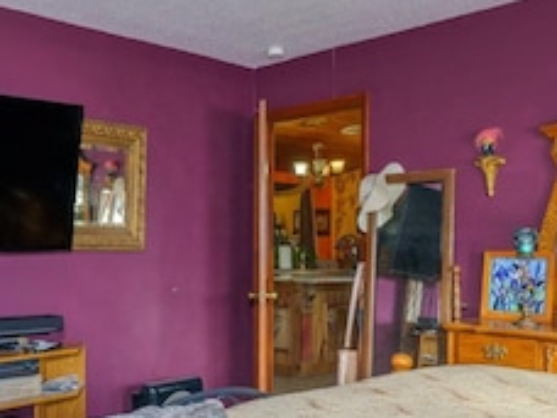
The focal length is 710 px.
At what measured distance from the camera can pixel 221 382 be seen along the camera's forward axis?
4827 mm

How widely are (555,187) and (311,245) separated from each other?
4.79 metres

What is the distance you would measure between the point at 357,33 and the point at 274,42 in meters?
0.49

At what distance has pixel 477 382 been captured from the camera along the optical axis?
7.52ft

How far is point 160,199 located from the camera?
14.4ft

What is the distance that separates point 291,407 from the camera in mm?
1952

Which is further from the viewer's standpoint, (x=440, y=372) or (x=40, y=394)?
(x=40, y=394)

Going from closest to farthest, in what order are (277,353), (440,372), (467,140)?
(440,372) < (467,140) < (277,353)

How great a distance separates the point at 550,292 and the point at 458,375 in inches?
52.6

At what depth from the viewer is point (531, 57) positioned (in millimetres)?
3783

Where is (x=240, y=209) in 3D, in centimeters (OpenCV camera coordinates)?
(-29, 0, 494)

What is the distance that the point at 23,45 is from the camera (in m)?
3.67

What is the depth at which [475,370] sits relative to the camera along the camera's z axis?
8.13ft

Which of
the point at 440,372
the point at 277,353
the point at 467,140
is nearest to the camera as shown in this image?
the point at 440,372

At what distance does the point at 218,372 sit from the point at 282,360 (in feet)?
6.40

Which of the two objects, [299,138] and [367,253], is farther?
[299,138]

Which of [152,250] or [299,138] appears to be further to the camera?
[299,138]

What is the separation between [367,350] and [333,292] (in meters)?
2.69

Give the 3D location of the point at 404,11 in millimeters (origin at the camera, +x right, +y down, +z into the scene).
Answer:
(620, -1029, 3903)

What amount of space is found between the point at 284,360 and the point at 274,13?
12.2ft

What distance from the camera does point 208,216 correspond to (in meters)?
4.71

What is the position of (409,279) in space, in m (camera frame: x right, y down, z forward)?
(0.69, 0.40, 4.13)

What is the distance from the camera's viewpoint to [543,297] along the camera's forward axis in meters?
3.54
